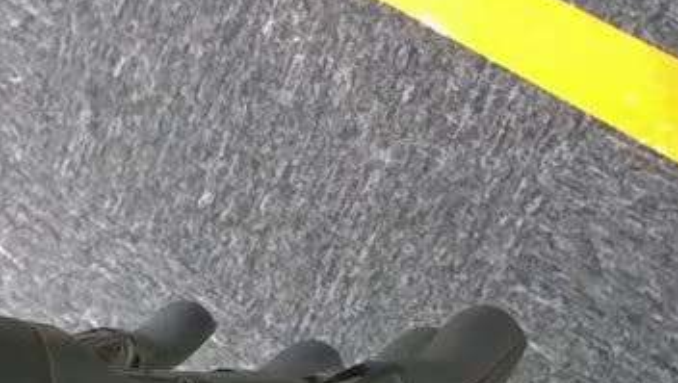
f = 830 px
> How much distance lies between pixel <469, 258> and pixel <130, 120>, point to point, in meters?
0.341 meters
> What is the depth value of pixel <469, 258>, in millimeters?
654 millimeters
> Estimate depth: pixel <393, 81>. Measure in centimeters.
65.6 centimeters
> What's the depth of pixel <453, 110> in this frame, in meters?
0.639 meters
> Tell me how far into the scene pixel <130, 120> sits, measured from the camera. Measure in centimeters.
77.1 centimeters
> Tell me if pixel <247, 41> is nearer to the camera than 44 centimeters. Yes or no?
no
